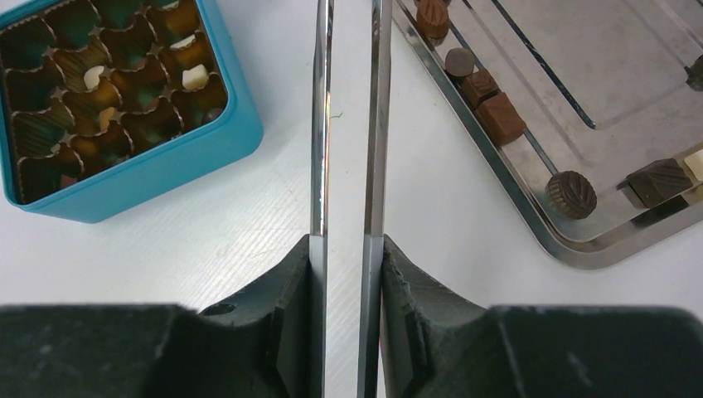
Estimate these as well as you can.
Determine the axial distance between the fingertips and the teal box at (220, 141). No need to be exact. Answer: Roughly 12 cm.
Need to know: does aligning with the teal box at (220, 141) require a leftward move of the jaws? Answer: Yes.
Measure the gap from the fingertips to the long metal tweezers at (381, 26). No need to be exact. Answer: Roughly 8 cm.
